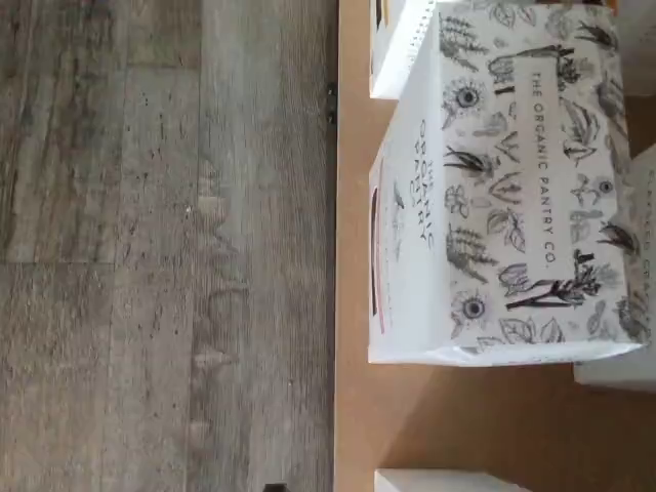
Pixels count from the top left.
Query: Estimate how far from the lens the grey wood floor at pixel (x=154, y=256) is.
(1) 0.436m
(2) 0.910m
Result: (1)
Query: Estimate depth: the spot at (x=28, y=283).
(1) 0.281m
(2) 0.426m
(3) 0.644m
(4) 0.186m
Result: (2)
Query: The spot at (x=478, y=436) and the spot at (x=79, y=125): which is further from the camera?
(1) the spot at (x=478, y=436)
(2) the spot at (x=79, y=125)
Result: (2)
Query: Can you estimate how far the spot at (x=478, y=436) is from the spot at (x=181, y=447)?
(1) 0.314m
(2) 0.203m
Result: (2)
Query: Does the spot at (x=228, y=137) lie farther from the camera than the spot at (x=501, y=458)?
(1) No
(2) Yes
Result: (2)
